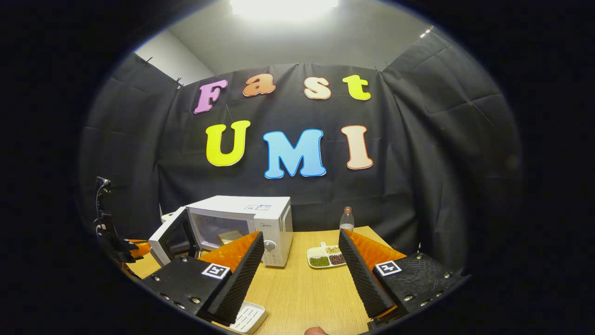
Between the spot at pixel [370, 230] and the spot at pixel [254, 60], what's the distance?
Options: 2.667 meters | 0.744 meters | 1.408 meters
2.667 meters
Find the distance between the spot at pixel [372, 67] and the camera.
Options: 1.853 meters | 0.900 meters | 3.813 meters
0.900 meters
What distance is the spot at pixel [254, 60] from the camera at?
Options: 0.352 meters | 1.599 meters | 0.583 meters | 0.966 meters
1.599 meters
